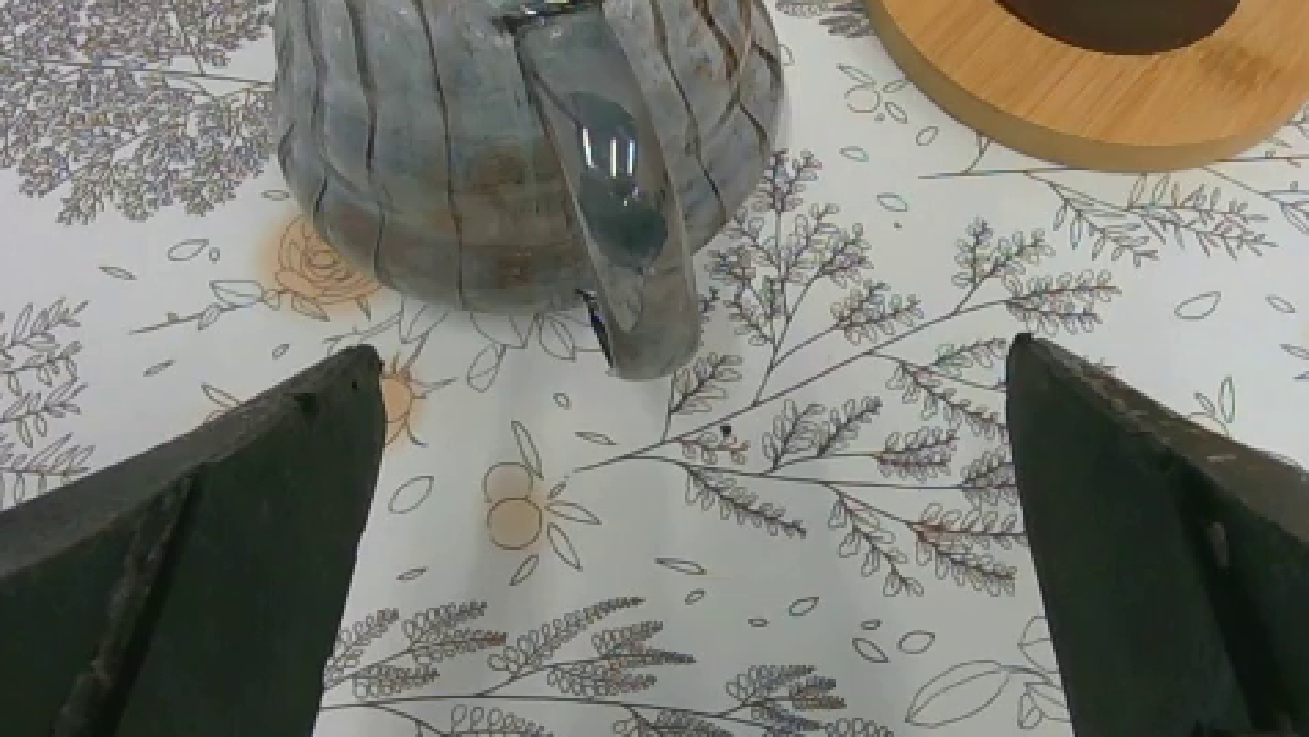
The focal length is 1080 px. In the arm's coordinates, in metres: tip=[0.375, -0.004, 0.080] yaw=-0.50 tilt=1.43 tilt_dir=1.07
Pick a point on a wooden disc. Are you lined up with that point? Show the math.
Wooden disc: pixel (1062, 103)
Spot straight below the gripper: (704, 530)
Error right in the picture: about 0.083 m
Error up in the picture: about 0.093 m
Picture right, in the arm's axes = (cos(yaw), sin(yaw)) = (cos(-0.50), sin(-0.50)) = (0.878, -0.479)
Picture up, in the arm's axes = (-sin(yaw), cos(yaw)) = (0.479, 0.878)
Move = error right * picture right + error up * picture up = 0.083 * (0.878, -0.479) + 0.093 * (0.479, 0.878) = (0.117, 0.042) m
Goal = tip + move = (0.375, -0.004) + (0.117, 0.042) = (0.492, 0.038) m
Distance to move = sqrt(0.117^2 + 0.042^2) = 0.124 m
Lined up (within 0.02 m)? 0.124 >= 0.02, so no
